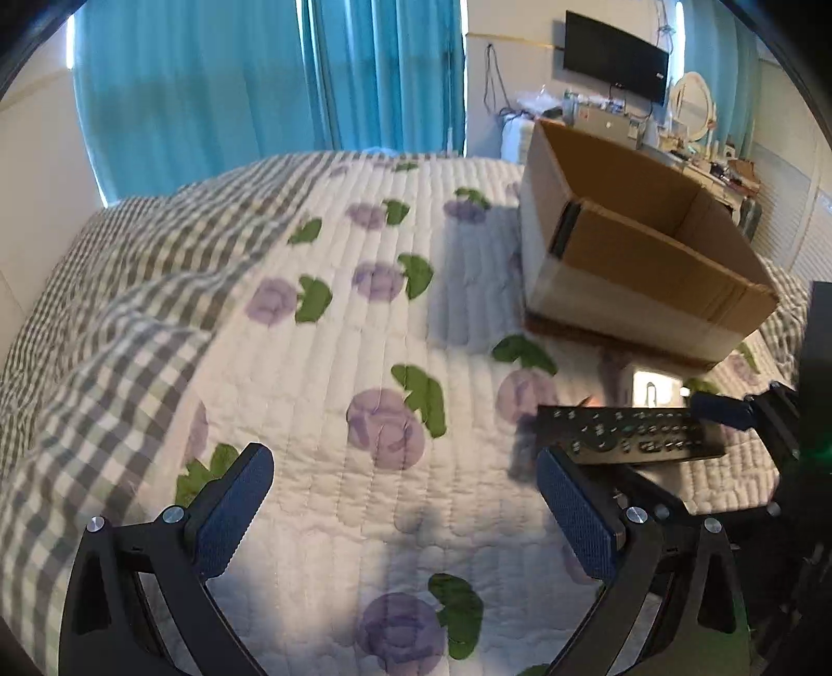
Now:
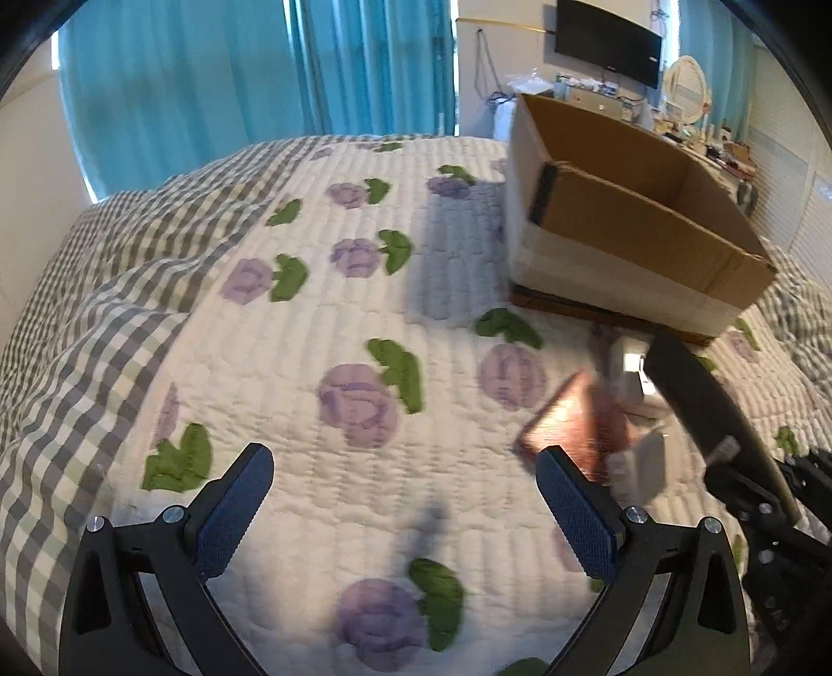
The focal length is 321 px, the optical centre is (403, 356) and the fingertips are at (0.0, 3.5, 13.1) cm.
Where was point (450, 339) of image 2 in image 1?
[469, 365]
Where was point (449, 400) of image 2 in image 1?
[469, 424]
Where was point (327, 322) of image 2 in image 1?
[352, 345]
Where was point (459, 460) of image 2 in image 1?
[479, 481]
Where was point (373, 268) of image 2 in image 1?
[395, 291]
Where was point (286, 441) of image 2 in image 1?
[313, 462]
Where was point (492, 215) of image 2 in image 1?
[507, 240]
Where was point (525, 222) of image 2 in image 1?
[545, 255]
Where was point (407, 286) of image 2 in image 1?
[428, 311]
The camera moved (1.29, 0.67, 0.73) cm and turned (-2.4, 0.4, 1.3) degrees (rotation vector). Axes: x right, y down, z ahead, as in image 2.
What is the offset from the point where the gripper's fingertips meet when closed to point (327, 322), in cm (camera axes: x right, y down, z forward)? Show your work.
In image 1: (352, 345)
Lens distortion: too large to triangulate
Depth by eye ~ 19.0 cm
Right of the camera = (x - centre x) * depth / focal length = (327 - 403) * 19.0 / 321 = -4.5 cm
Down from the camera = (y - centre y) * depth / focal length = (322 - 356) * 19.0 / 321 = -2.0 cm
From the fingertips = (right, down, depth) - fingertips = (-4.5, -2.0, 19.0) - (0.0, 3.5, 13.1) = (-4.5, -5.5, 5.9) cm
Would closing now pinch that exact spot? no
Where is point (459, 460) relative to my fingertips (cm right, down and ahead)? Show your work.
In image 1: (479, 481)
Lens distortion: too large to triangulate
Depth by eye ~ 16.4 cm
Right of the camera ~ 3.0 cm
Down from the camera ~ 5.6 cm
From the fingertips = (right, down, depth) - fingertips = (3.0, 5.6, 16.4) - (0.0, 3.5, 13.1) = (3.0, 2.1, 3.3) cm
Would closing now pinch that exact spot? no
